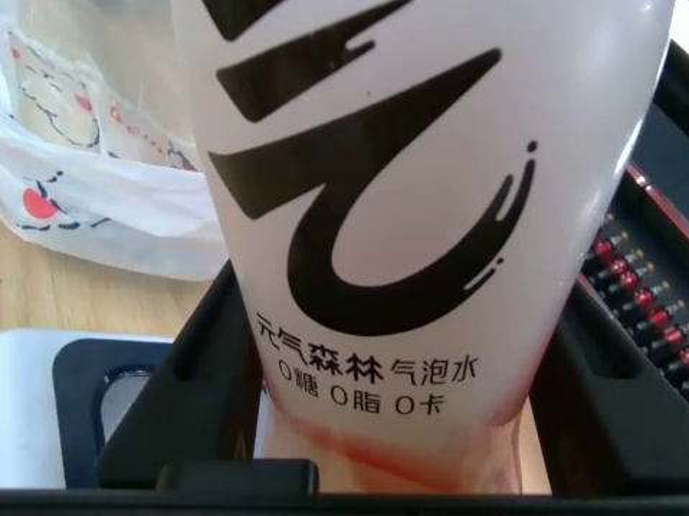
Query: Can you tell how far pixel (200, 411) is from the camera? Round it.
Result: 7 cm.
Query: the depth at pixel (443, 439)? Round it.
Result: 8 cm.
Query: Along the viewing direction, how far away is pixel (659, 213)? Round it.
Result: 217 cm.
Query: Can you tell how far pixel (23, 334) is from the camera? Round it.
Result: 13 cm.
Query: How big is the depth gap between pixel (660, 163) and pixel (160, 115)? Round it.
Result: 197 cm.
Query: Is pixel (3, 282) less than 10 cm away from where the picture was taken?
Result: No.
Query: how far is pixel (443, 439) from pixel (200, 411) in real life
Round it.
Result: 4 cm.
